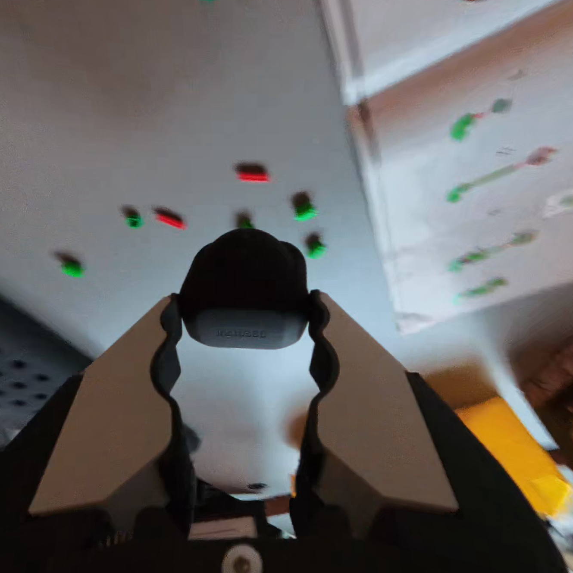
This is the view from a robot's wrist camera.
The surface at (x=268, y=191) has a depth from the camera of 8 inches.
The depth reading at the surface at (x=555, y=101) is 7 inches.
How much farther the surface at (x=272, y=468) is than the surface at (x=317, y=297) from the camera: 15 inches.
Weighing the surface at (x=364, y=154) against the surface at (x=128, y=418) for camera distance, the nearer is the surface at (x=128, y=418).
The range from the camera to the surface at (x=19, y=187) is 7 inches.
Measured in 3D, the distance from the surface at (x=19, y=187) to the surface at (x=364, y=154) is 7 inches.
